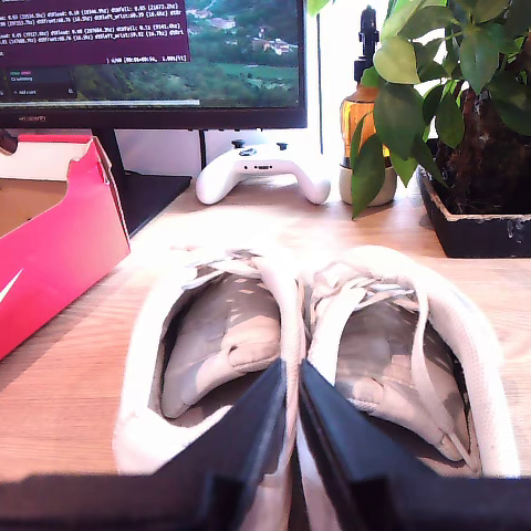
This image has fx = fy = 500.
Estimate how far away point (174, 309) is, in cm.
25.9
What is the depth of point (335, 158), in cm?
56.5
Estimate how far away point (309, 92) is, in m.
0.418
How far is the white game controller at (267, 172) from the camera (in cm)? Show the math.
Actual span ≈ 14.3 cm
Edge pixels: (200, 172), (328, 172)
Span in the image = 328 - 200 = 128 px
Distance from the camera = focal length * actual span / span in the image = 500 * 14.3 / 128 = 55.9 cm
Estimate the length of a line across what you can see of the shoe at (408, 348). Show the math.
Actual span ≈ 11.2 cm
Edge pixels: (322, 269), (516, 449)
Span in the image = sqrt((516 - 322)^2 + (449 - 269)^2) = 265 px
